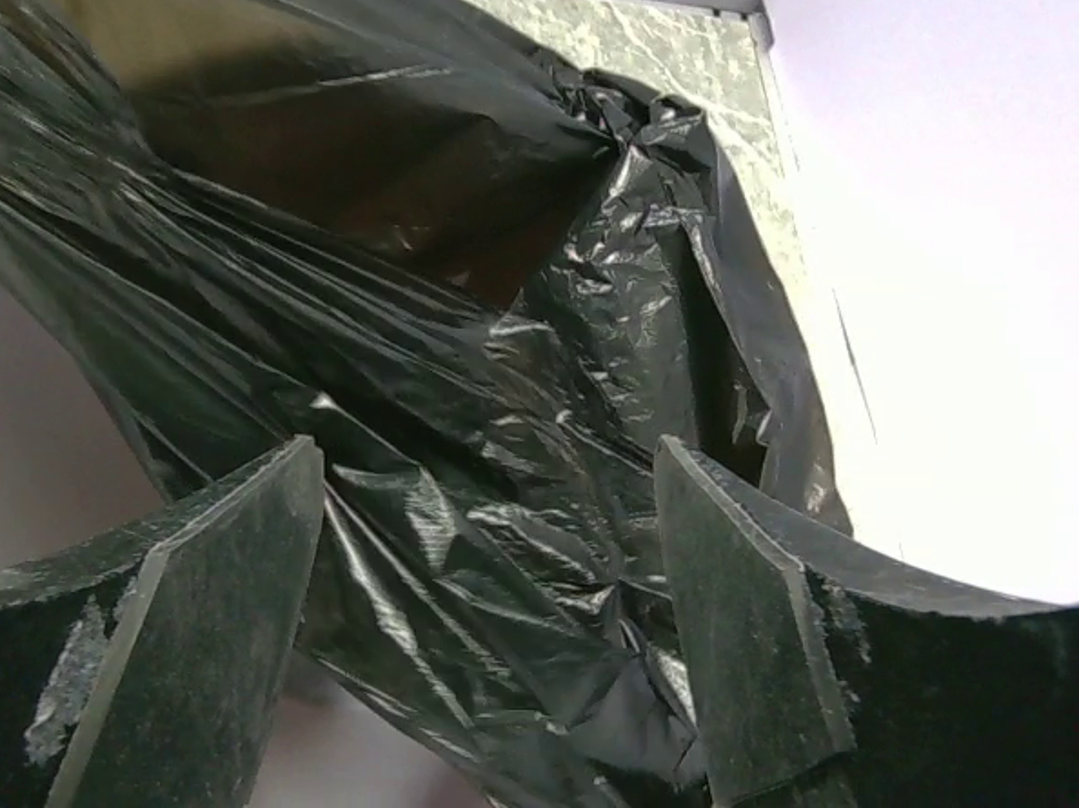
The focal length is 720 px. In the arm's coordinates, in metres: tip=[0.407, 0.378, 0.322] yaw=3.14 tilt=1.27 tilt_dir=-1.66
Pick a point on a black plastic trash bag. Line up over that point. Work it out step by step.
Black plastic trash bag: pixel (487, 603)
Spot straight below the gripper: (458, 487)
Offset right in the picture ≈ 0.009 m
Offset up in the picture ≈ -0.027 m
Picture right, in the arm's axes = (cos(yaw), sin(yaw)) = (cos(3.14), sin(3.14)) = (-1.000, 0.002)
Picture up, in the arm's axes = (-sin(yaw), cos(yaw)) = (-0.002, -1.000)
Move = offset right × picture right + offset up × picture up = 0.009 × (-1.000, 0.002) + (-0.027) × (-0.002, -1.000) = (-0.009, 0.027) m
New position = tip + move = (0.407, 0.378) + (-0.009, 0.027) = (0.398, 0.405) m
Distance to move = √((-0.009)² + 0.027²) = 0.028 m
Lined up before moving (within 0.02 m)? 0.028 ≥ 0.02, so no
